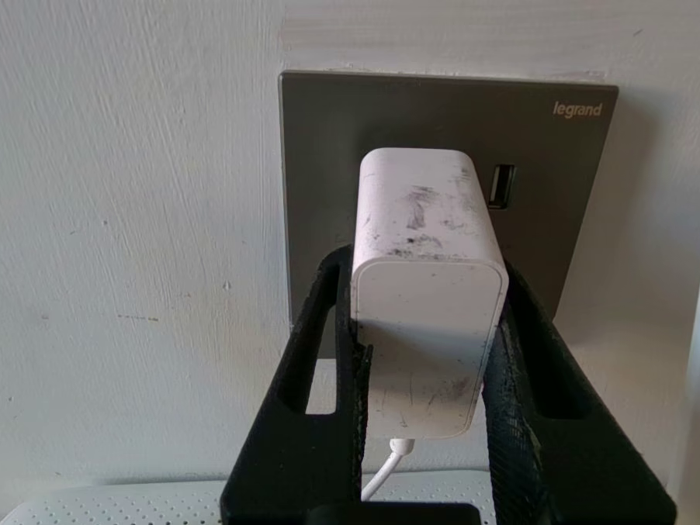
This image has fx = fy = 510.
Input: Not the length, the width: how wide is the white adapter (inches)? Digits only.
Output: 1.2
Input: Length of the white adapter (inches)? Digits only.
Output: 2.7
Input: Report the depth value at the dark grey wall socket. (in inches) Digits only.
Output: 5.1
